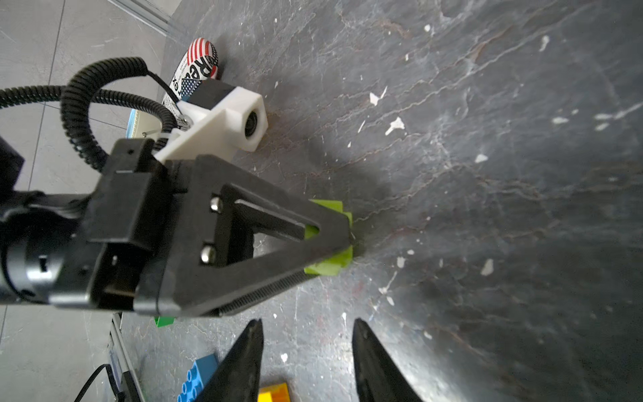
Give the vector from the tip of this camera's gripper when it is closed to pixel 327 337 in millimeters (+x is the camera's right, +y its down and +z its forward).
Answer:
(11, 32, 50)

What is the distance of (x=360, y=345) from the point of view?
77 millimetres

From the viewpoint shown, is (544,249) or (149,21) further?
(149,21)

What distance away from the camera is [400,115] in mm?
131

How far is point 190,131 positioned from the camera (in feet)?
0.430

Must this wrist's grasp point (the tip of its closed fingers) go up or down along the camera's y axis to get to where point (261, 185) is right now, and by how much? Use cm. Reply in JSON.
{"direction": "up", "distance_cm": 5.8}

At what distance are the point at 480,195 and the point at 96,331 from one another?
77.1 centimetres

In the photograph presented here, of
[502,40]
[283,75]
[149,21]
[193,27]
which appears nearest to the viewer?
[502,40]

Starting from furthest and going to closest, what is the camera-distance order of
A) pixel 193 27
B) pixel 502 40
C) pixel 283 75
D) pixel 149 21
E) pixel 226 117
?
pixel 149 21 > pixel 193 27 > pixel 283 75 > pixel 226 117 > pixel 502 40

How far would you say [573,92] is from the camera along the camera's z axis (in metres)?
0.086

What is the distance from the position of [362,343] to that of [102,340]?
0.734 m

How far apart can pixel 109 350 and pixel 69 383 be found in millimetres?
85

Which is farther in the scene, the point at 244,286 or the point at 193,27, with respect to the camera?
the point at 193,27

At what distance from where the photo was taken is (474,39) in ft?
0.363

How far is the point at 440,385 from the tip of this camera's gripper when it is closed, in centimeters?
6.6

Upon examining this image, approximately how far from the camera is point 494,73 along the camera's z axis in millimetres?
104

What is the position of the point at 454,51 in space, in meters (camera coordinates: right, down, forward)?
(0.075, -0.072, 0.116)

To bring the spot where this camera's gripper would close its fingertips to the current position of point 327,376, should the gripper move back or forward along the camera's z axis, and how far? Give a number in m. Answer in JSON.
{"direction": "forward", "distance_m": 0.047}

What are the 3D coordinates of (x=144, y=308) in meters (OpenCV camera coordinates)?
(-0.059, 0.036, 0.081)

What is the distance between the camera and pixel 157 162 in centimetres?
10.1

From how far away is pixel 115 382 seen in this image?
0.400m

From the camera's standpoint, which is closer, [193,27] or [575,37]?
[575,37]

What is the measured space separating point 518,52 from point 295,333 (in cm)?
19.3

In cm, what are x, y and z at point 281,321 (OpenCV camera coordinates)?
(-2.1, 8.6, 17.3)

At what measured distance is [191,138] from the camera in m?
0.130

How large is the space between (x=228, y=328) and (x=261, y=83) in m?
0.232

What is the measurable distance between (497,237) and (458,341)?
4.6cm
